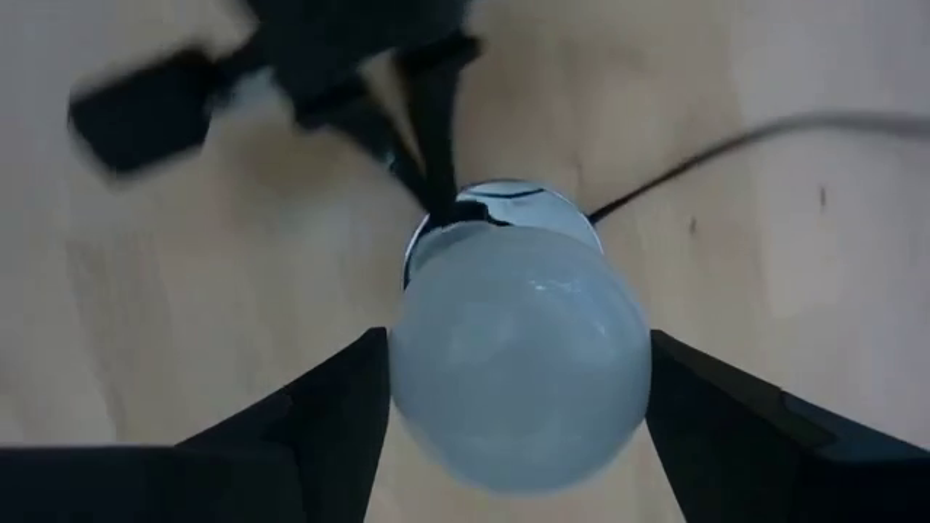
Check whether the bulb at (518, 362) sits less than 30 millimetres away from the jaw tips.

Yes.

